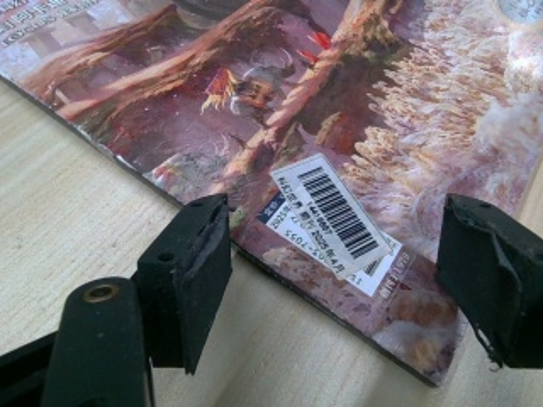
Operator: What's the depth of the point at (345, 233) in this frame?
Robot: I'd say 10.8cm.
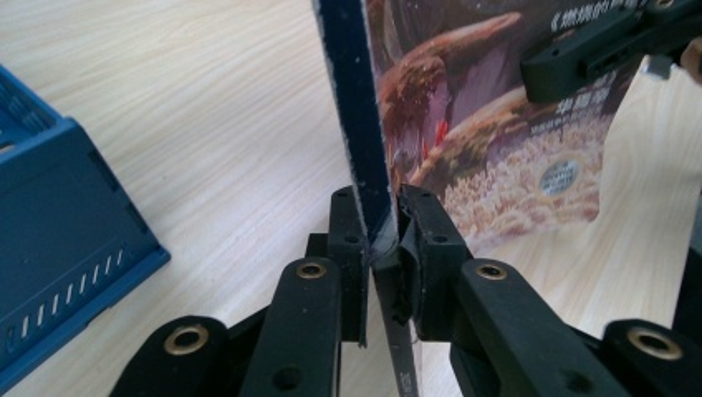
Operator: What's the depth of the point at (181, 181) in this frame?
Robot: I'd say 23.4cm.
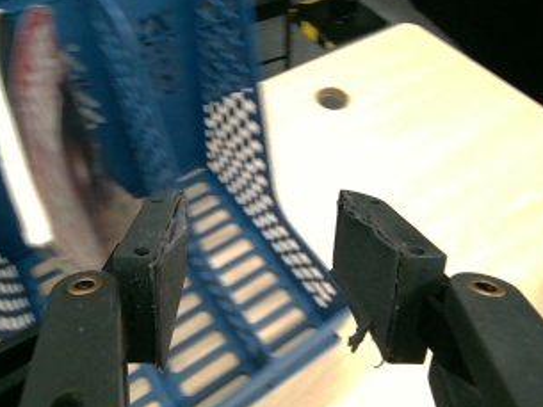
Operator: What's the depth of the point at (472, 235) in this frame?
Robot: I'd say 47.5cm.
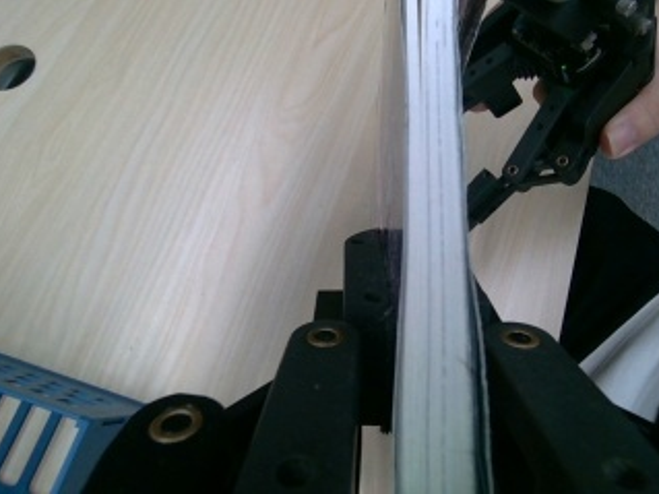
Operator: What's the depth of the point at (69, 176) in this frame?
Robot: I'd say 38.3cm.
